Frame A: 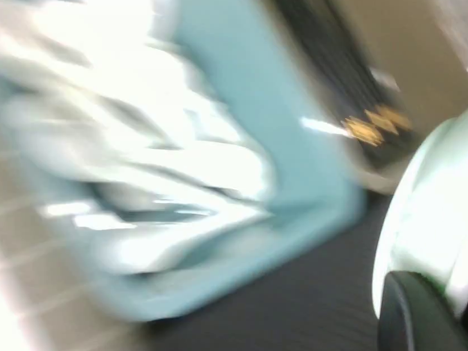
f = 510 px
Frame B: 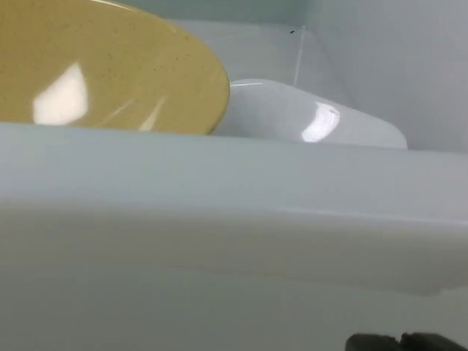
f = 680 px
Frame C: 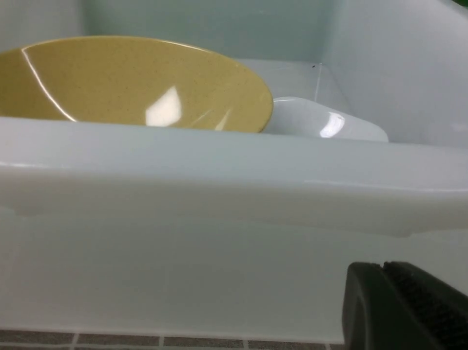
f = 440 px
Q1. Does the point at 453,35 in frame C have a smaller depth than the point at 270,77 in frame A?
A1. Yes.

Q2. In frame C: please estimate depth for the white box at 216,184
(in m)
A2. ~0.12 m.

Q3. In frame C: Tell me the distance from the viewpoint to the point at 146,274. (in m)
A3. ~0.18 m.

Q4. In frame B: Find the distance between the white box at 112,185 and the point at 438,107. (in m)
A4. ~0.25 m.

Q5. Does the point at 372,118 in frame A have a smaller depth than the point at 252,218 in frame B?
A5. No.

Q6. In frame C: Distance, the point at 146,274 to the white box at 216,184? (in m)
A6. ~0.08 m.

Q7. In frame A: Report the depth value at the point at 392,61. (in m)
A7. ~0.57 m.

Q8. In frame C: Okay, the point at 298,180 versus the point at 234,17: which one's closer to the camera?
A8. The point at 298,180.

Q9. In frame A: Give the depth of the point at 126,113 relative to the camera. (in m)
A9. ~0.39 m.

